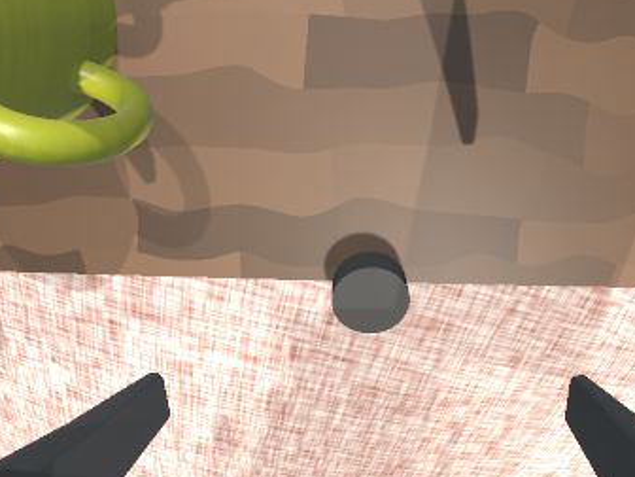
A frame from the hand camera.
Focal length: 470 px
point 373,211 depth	16.8 centimetres
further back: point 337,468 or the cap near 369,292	point 337,468
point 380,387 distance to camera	20.6 centimetres
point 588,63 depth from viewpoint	13.7 centimetres
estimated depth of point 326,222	17.1 centimetres
